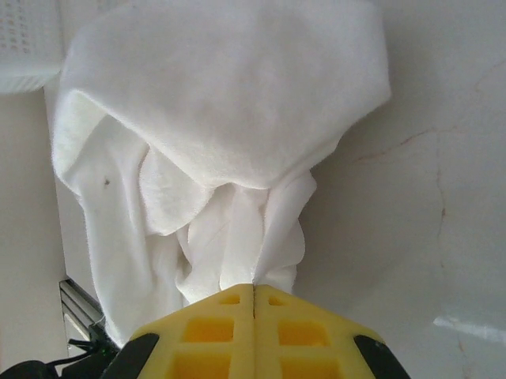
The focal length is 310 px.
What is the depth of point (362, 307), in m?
0.158
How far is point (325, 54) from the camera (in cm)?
10.8
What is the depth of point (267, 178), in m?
0.107
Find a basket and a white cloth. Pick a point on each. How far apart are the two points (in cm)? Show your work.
Basket: pixel (30, 31), depth ≈ 42.0 cm
White cloth: pixel (199, 108), depth ≈ 10.6 cm
Gap in the image plane ≈ 34.1 cm
Depth gap = 42.0 - 10.6 = 31.4 cm
Distance = sqrt(gap in the image plane^2 + depth gap^2) = sqrt(34.1^2 + 31.4^2) = 46.4 cm
